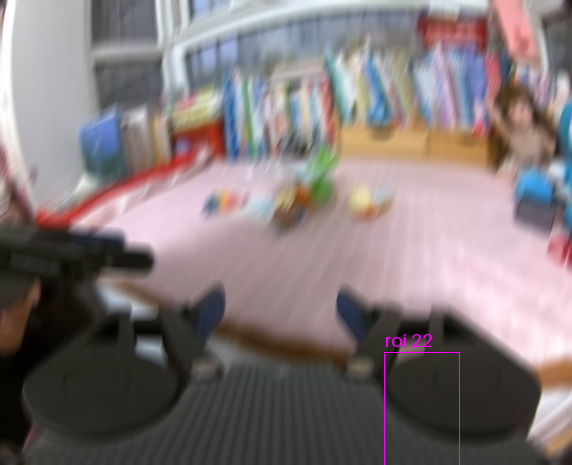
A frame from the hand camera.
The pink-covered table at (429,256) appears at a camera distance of 25.7 cm.
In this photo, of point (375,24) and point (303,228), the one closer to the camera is point (303,228).
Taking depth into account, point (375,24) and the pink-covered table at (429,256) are 90.4 cm apart.
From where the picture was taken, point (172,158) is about 91.3 cm away.
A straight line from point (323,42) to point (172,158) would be 72.2 cm long.
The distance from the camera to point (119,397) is 4.0 cm.
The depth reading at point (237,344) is 21.2 cm.
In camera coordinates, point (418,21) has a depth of 50.6 cm.
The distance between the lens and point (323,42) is 82.3 cm.
